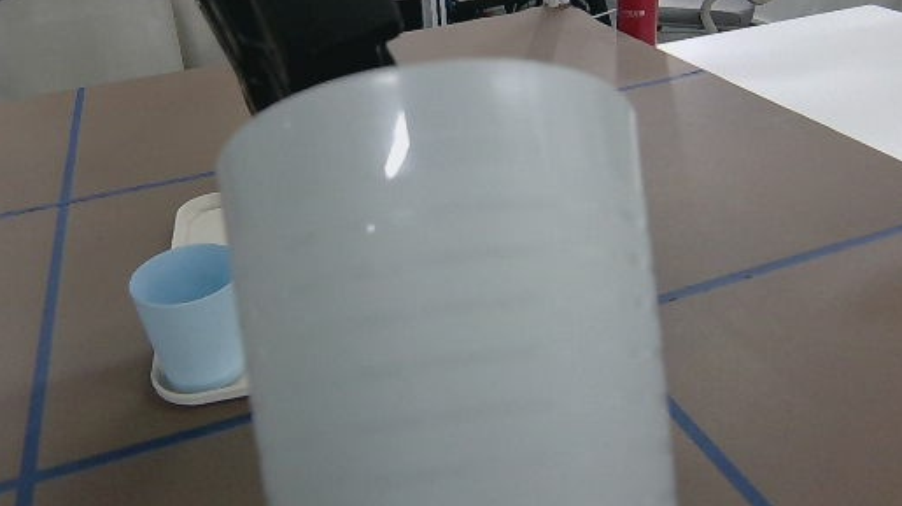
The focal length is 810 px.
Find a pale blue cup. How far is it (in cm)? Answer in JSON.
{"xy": [181, 288], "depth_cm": 58.0}
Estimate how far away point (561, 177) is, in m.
0.143
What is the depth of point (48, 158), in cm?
98.1
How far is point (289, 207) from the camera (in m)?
0.143
